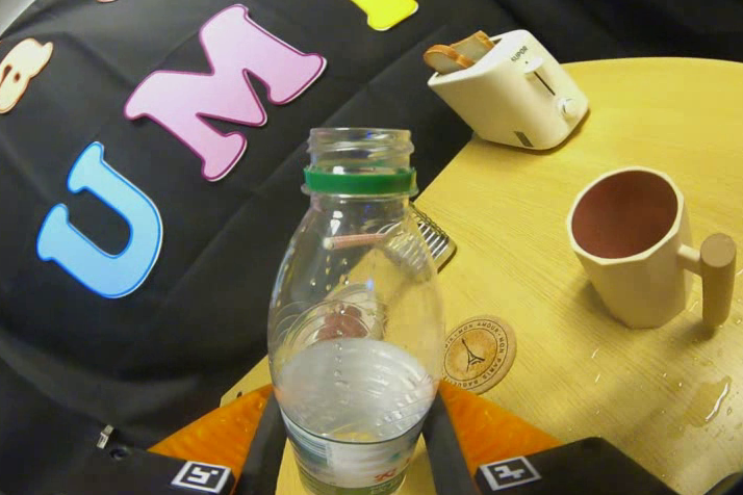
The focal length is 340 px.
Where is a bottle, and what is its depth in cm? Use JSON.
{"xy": [357, 298], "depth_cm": 9.0}
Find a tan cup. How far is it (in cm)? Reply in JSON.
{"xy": [630, 239], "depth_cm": 20.9}
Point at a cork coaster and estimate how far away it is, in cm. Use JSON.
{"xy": [478, 348], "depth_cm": 31.3}
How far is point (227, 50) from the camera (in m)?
0.567
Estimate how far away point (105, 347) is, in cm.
66.0
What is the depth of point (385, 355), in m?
0.093
